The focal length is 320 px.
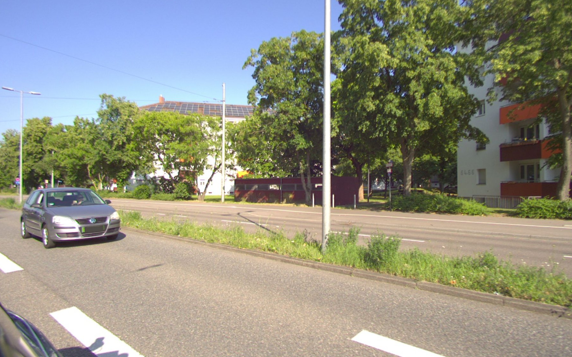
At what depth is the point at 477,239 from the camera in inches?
351

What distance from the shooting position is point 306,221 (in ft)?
47.3

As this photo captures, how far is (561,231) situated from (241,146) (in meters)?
25.7

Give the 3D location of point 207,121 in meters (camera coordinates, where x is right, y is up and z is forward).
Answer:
(-7.24, 5.14, 29.33)

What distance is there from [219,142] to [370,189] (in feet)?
102

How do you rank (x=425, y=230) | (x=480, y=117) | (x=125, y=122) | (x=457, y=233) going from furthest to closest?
(x=125, y=122), (x=480, y=117), (x=425, y=230), (x=457, y=233)

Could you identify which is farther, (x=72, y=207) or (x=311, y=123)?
(x=311, y=123)

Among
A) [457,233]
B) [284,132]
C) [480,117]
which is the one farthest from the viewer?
[480,117]

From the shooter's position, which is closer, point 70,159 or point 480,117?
point 480,117

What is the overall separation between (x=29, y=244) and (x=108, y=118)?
124 ft

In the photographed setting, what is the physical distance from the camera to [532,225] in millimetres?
11193

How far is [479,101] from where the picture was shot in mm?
16788

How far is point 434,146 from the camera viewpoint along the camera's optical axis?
62.4ft

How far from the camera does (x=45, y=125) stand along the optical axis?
249 feet

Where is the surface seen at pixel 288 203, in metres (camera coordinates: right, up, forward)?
(0.21, -1.95, 24.89)

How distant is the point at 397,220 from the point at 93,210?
10954mm

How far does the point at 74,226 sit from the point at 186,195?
78.2 feet

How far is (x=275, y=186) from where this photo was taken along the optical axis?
27861 mm

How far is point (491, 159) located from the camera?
24.0m

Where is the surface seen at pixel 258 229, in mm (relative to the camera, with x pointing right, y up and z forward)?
(-975, -1737, 11242)

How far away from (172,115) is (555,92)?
3158 centimetres

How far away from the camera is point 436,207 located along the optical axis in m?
16.2
